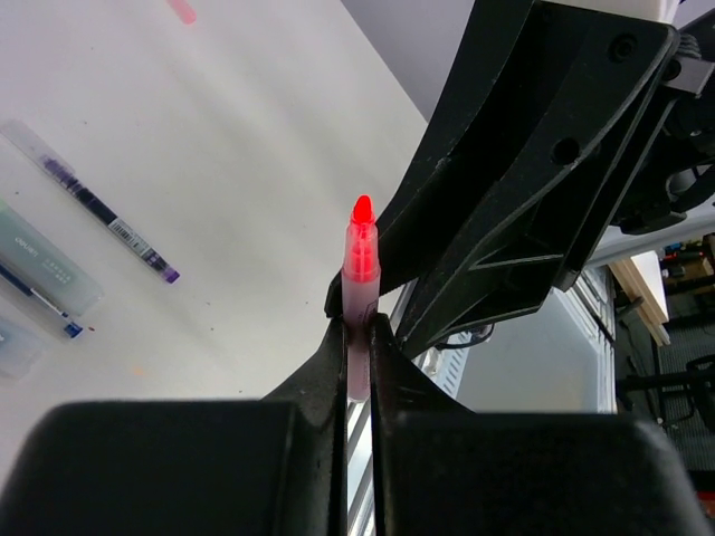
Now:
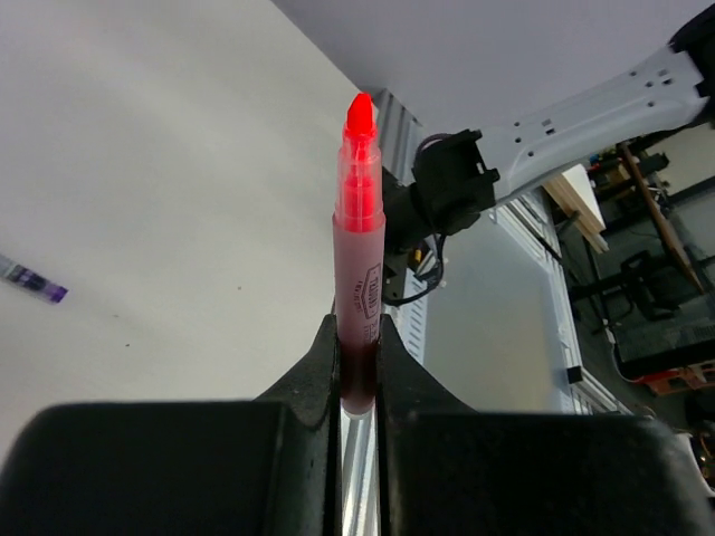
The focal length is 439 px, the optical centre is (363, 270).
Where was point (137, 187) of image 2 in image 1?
[246, 203]
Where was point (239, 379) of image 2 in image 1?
hidden
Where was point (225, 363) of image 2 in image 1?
[282, 363]
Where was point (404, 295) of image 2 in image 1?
[448, 341]
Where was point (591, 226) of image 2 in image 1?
[653, 315]
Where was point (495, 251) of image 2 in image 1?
[546, 320]
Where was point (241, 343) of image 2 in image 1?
[299, 350]
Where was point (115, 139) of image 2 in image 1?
[237, 161]
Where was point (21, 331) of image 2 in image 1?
[142, 299]
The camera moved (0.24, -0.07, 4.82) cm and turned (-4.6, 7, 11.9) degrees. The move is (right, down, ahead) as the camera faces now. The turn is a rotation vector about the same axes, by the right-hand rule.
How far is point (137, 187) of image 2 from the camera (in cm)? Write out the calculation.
Match in image 1: (246, 203)
Lens distortion: small
Corrected for the turn = (246, 203) rotated by (4.6, -7, -11.9) degrees = (169, 196)
Parallax in x = 169 − 137 = 32 px
Pixels from centre = 169 − 363 = -194 px
Depth = (focal length × move right − pixels from centre × move ahead) / parallax = (439 × 0.24 − (-194) × 4.82) / 32 = (105.36 − (-935.08)) / 32 = 1040.44 / 32 = 32.5 cm
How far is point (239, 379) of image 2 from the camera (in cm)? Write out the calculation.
Match in image 1: hidden, so can't triangulate
Depth ≈ 32.3 cm
